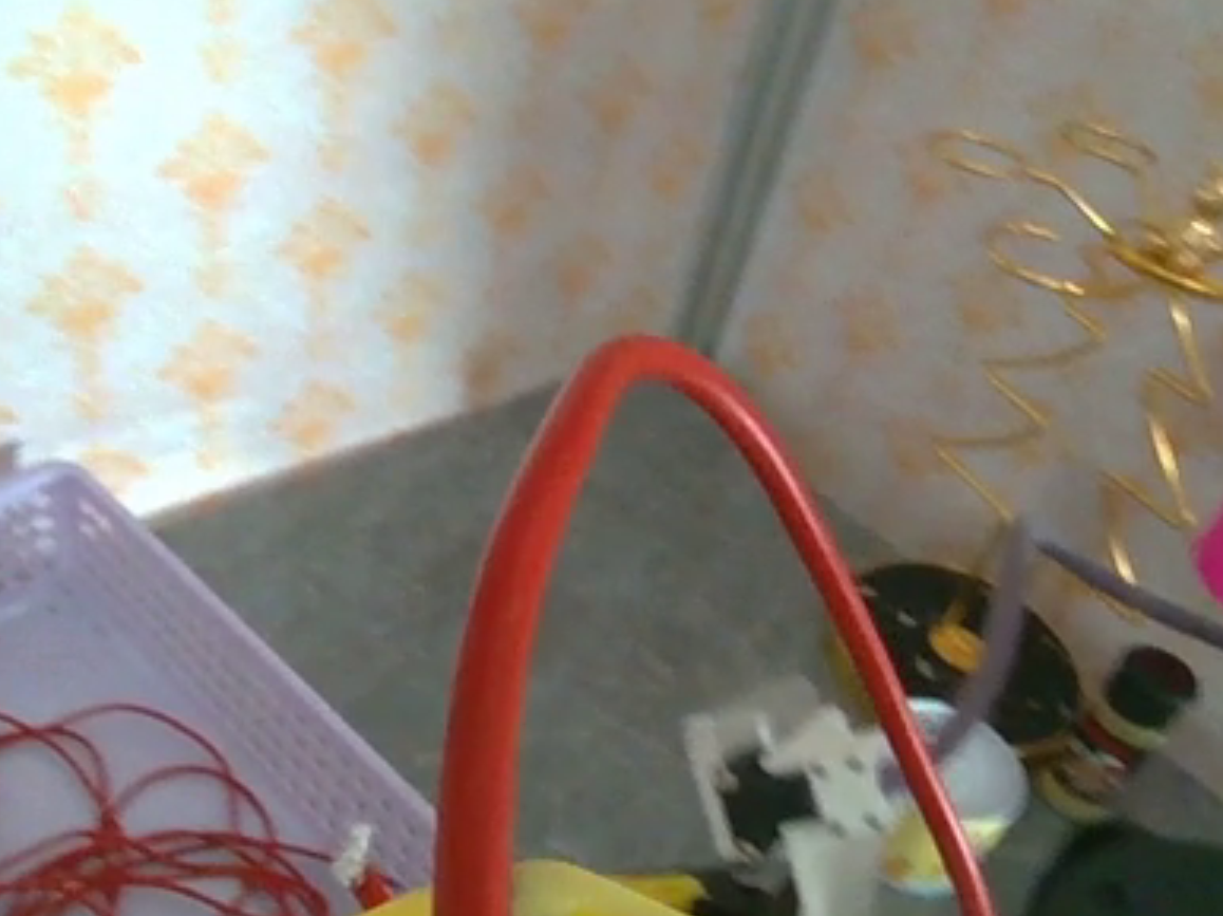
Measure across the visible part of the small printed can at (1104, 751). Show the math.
Actual size ≈ 10.7 cm
Edges: (1061, 809), (1175, 656)
Size in pixels = √((1175 - 1061)² + (809 - 656)²) = 191 px
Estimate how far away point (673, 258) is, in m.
0.943
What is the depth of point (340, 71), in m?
0.652
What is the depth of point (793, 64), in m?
0.838
